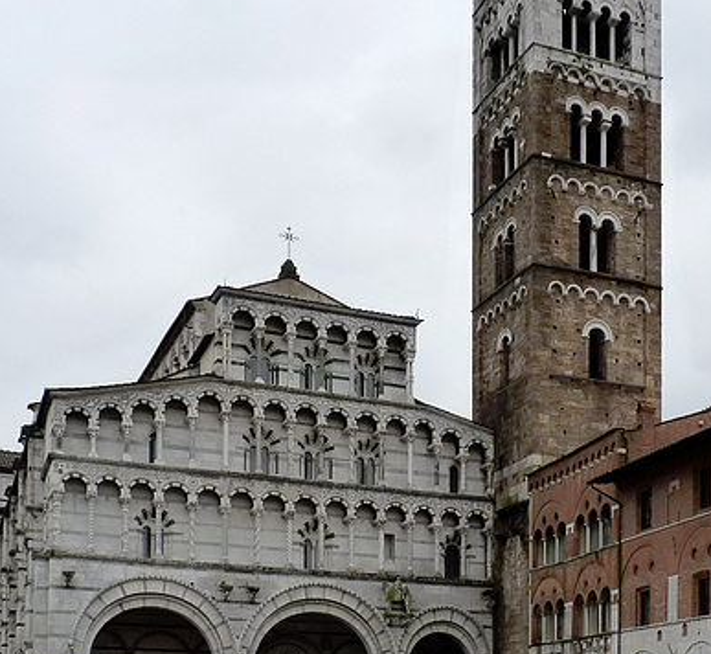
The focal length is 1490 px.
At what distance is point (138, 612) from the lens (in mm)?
54364

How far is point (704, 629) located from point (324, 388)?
64.1 ft

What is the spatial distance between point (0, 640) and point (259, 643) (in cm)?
1736

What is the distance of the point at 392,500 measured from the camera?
56365mm

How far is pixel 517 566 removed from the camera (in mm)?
56079

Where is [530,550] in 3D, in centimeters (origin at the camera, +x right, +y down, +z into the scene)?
(645, 824, 5512)

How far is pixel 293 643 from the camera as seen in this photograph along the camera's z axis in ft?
187

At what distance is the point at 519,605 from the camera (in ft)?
182

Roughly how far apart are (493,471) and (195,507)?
1201 cm

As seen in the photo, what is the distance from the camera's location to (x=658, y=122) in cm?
6058

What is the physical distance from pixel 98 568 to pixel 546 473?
52.9 ft

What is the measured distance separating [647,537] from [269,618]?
14643 millimetres

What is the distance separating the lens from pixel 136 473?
52.9 meters

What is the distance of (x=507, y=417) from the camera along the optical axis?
57946mm

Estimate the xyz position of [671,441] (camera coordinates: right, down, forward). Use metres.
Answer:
(10.44, 3.80, 49.13)

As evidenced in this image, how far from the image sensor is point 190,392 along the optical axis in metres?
54.3

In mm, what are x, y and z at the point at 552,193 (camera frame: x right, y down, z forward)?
(7646, -5180, 57856)

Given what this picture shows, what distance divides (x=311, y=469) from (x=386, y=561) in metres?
4.47
